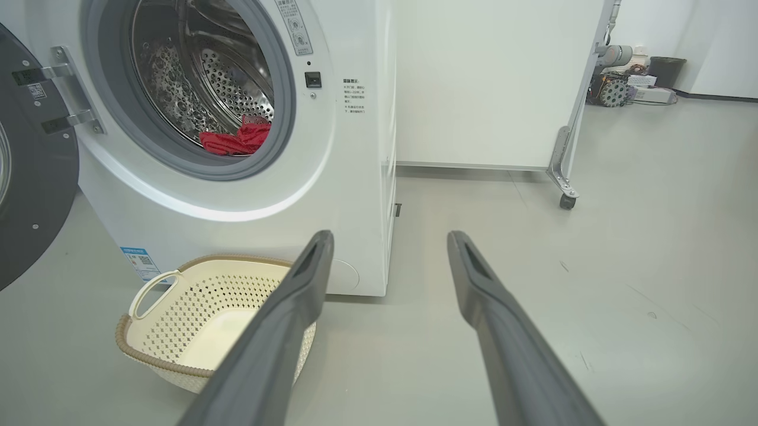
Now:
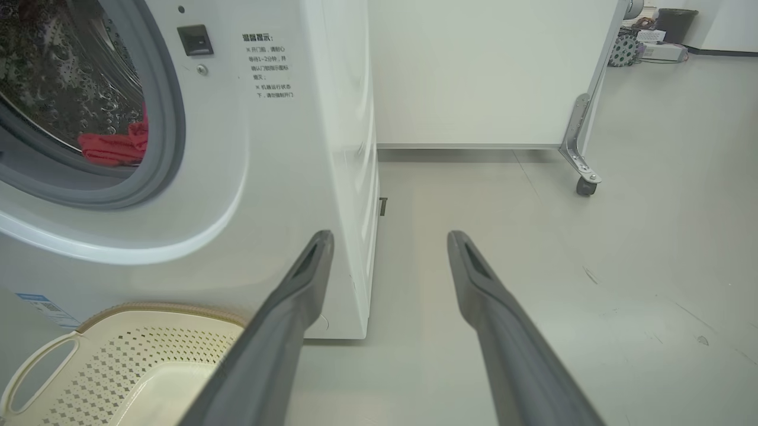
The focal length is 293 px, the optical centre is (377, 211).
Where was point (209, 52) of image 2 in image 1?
[319, 86]
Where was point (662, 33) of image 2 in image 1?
[653, 78]
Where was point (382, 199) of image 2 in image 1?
[398, 204]
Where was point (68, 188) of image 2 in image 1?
[197, 165]
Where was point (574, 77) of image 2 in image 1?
[557, 113]
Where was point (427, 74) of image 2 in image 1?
[438, 106]
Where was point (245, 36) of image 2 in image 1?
[344, 80]
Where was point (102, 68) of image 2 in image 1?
[199, 88]
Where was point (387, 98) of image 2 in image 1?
[405, 124]
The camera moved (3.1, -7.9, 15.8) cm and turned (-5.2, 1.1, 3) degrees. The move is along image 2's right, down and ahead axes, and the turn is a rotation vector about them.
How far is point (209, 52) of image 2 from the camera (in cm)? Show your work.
In image 1: (319, 86)
Lens distortion: small
With the camera's turn undone = (319, 86) rotated by (5.2, -1.1, -3) degrees = (303, 56)
Disparity in x = 303 − 209 = 94 px
Pixels from centre = 303 − 377 = -74 px
Depth = (focal length × move right − pixels from centre × move ahead) ÷ disparity = (293 × 3.1 − (-74) × 15.8) ÷ 94 = (908.3 − (-1169.2)) ÷ 94 = 2077.5 ÷ 94 = 22.1 cm
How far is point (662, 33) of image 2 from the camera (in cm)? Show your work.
In image 1: (653, 78)
Lens distortion: too large to triangulate
Estimated depth ≈ 192.6 cm
